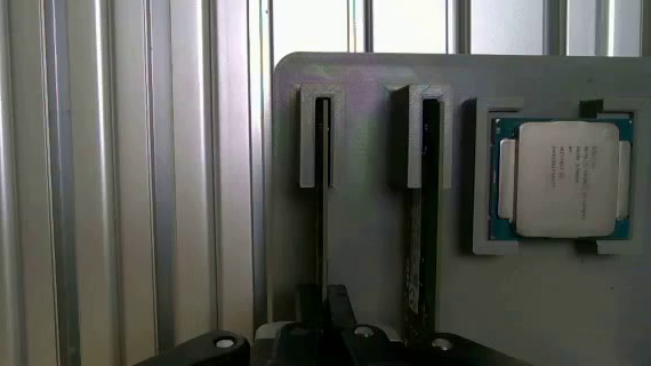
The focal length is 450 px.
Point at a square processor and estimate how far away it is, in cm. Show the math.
Position in the image: (561, 173)
Endpoints: (491, 178), (628, 180)
Size in the image = √((628 - 491)² + (180 - 178)²) = 137 px
Physical size ≈ 5.2 cm
Distance = focal length · physical size / size in the image = 450 · 5.2 / 137 = 17.1 cm
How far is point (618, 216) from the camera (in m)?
0.164
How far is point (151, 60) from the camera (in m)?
0.180
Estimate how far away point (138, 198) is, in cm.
18.0
